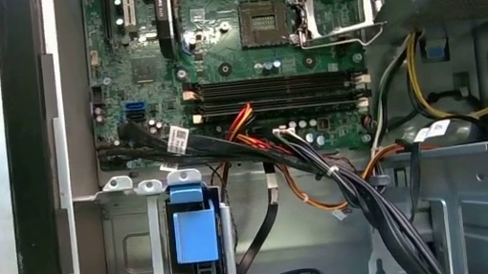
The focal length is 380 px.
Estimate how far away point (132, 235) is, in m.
0.349
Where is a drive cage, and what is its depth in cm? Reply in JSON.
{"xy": [159, 263], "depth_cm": 19.7}
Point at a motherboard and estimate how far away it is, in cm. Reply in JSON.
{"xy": [269, 32], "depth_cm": 33.6}
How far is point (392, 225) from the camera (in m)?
0.239
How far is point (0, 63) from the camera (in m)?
0.179
